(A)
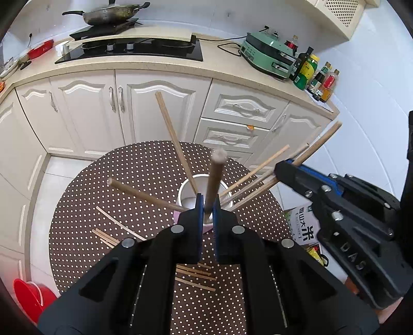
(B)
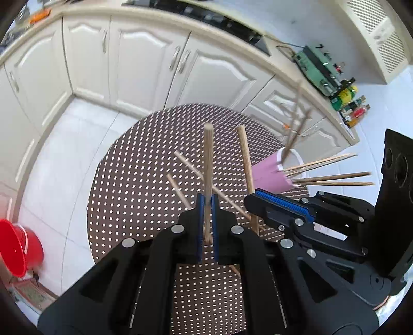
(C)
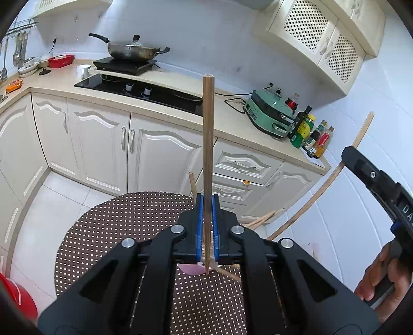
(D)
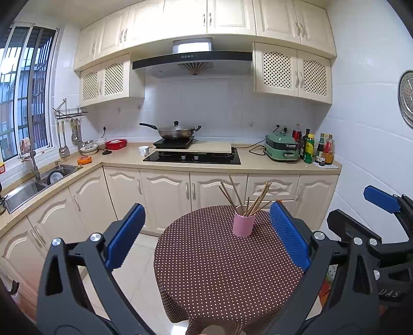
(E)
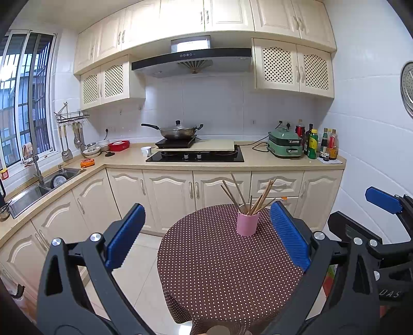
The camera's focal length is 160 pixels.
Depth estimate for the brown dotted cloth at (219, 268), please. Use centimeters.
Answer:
From the lens, the brown dotted cloth at (219, 268) is about 41.5 centimetres away.
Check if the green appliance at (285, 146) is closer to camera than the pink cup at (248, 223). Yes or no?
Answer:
no
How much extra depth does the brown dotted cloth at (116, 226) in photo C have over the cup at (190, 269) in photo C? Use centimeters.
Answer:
Seen from the camera, the brown dotted cloth at (116, 226) in photo C lies further off than the cup at (190, 269) in photo C by about 4.6 centimetres.
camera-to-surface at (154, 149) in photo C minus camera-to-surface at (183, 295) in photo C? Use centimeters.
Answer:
Relative to the surface at (183, 295) in photo C, the surface at (154, 149) in photo C is further back by 48.6 centimetres.
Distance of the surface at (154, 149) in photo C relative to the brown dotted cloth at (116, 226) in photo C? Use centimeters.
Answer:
Straight-line distance, the brown dotted cloth at (116, 226) in photo C to the surface at (154, 149) in photo C: 47.4 centimetres.
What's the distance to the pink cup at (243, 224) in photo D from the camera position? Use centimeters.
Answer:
The camera is separated from the pink cup at (243, 224) in photo D by 53.8 centimetres.
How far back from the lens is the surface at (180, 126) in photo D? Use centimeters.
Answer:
The distance from the camera to the surface at (180, 126) in photo D is 130.6 centimetres.
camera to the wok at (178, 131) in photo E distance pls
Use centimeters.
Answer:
The distance between the camera and the wok at (178, 131) in photo E comes out to 121.5 centimetres.
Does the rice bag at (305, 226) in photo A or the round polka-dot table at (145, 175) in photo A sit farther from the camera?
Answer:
Between the round polka-dot table at (145, 175) in photo A and the rice bag at (305, 226) in photo A, the one that lies farther from the camera is the rice bag.
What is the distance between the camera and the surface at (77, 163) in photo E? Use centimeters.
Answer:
Seen from the camera, the surface at (77, 163) in photo E lies at a depth of 114.9 centimetres.
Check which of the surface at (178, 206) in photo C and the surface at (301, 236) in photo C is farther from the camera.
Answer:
Checking the surface at (178, 206) in photo C against the surface at (301, 236) in photo C, the farther from the camera turns out to be the surface at (301, 236) in photo C.
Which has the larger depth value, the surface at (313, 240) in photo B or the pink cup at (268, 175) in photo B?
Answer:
Of the surface at (313, 240) in photo B and the pink cup at (268, 175) in photo B, the one farther from the camera is the pink cup at (268, 175) in photo B.
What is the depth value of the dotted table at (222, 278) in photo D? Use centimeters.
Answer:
The camera is separated from the dotted table at (222, 278) in photo D by 38.1 centimetres.
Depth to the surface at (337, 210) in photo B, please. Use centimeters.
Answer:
The distance from the camera to the surface at (337, 210) in photo B is 9.3 centimetres.
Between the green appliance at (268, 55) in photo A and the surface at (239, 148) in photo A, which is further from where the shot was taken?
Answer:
Measured from the camera, the farther of the surface at (239, 148) in photo A and the green appliance at (268, 55) in photo A is the surface at (239, 148) in photo A.
